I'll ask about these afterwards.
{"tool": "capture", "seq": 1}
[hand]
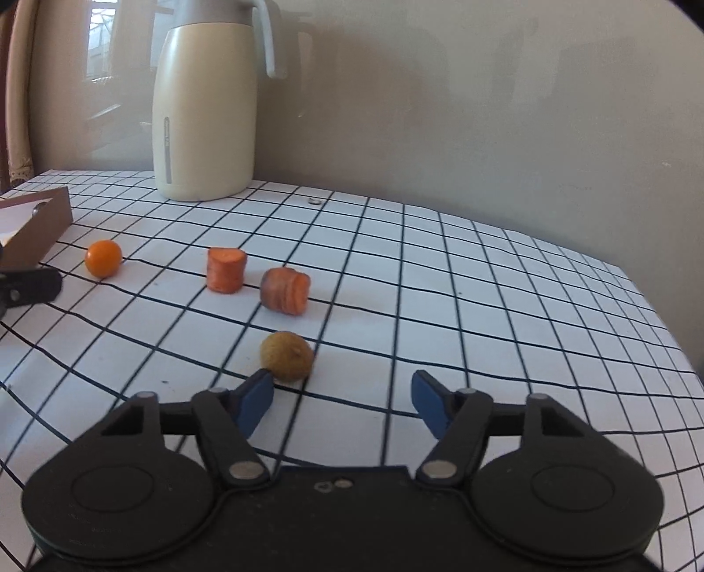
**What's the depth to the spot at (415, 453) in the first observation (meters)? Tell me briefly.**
Maybe 0.147 m.

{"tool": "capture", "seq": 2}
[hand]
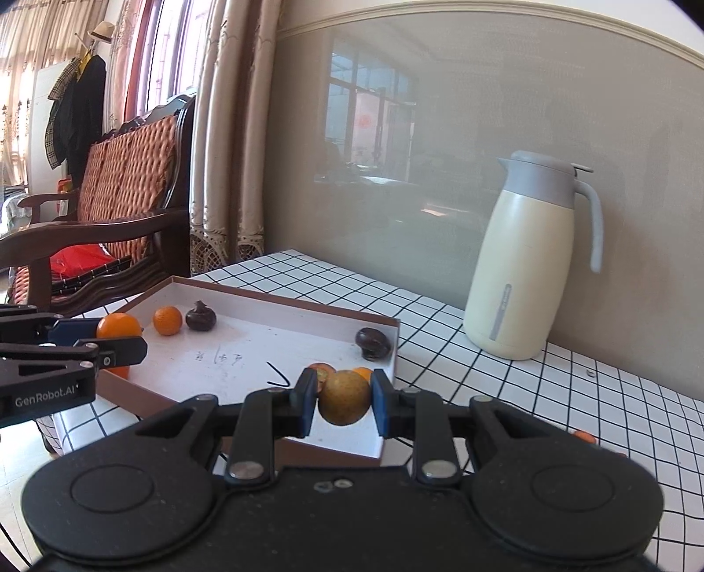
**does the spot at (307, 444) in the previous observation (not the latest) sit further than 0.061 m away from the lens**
yes

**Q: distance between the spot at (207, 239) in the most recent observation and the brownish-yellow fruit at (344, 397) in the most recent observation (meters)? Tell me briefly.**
Approximately 0.706 m.

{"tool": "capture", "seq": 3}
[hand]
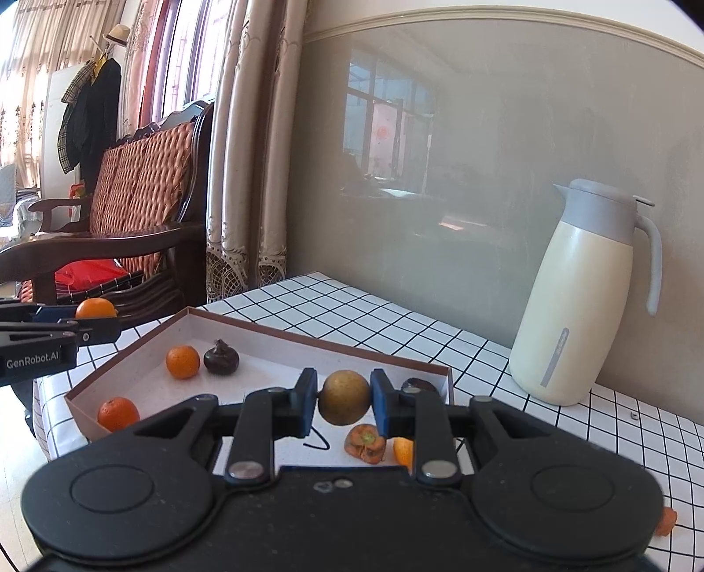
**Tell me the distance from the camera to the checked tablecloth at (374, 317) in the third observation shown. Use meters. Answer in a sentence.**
Its depth is about 0.535 m.

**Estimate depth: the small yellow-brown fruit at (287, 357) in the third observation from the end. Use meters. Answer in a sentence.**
That's 0.165 m.

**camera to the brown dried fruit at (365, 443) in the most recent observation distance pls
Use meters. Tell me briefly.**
Around 0.259 m.

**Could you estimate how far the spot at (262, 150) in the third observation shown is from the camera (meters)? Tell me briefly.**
0.636 m.

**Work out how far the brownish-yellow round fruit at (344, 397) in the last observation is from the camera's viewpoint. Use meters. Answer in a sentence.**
The camera is 0.123 m from the brownish-yellow round fruit at (344, 397) in the last observation.

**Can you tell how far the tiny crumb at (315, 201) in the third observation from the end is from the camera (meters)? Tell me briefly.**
Close to 0.385 m.

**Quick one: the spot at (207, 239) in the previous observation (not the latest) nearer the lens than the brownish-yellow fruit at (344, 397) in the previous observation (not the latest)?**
no

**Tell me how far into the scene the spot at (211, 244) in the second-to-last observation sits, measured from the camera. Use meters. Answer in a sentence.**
It's roughly 0.727 m from the lens.

